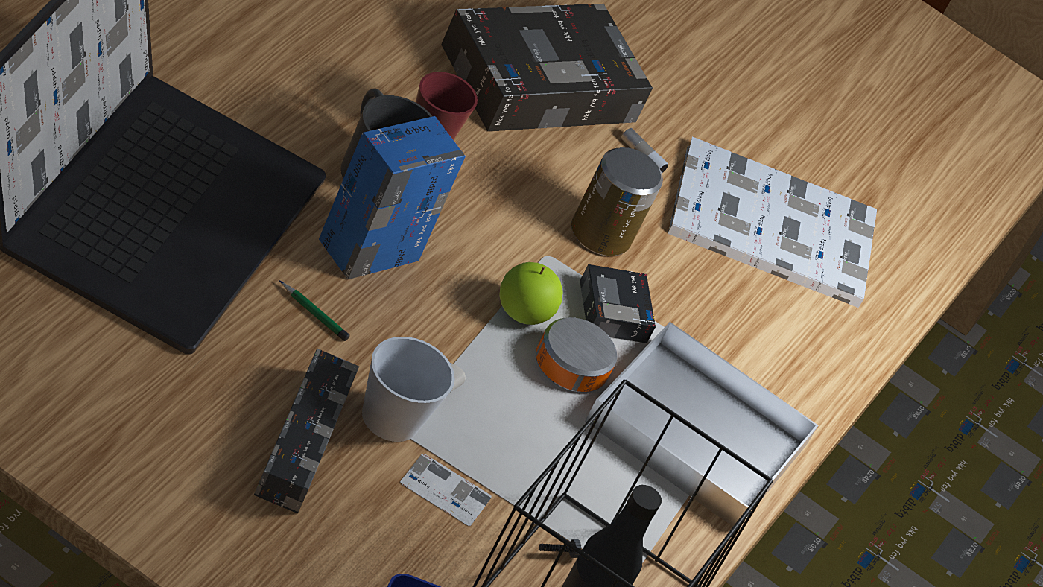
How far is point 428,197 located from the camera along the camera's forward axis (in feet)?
10.718

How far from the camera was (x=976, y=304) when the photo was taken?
4.766 metres

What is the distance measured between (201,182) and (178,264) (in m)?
0.132

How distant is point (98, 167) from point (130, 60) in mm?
140

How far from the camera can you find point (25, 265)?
315.9 cm

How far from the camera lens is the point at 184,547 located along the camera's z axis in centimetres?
297.2

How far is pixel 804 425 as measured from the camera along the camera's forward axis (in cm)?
334.5

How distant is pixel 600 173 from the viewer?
340.8cm

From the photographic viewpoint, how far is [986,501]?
14.980 feet

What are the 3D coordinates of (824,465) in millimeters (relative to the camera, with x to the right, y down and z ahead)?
(450, 256, 4502)

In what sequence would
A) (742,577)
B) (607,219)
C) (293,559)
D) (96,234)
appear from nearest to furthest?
1. (293,559)
2. (96,234)
3. (607,219)
4. (742,577)

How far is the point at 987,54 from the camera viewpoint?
13.084 feet

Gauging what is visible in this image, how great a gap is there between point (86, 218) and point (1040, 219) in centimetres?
188.7

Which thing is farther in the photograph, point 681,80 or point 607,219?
point 681,80

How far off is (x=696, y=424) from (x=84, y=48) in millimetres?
777

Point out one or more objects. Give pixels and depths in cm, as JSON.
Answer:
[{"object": "box", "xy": [306, 431], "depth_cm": 307.7}, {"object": "battery", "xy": [643, 147], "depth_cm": 359.6}]

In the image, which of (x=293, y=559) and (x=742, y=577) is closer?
(x=293, y=559)

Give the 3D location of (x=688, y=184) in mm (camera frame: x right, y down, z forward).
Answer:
(197, -129, 3578)
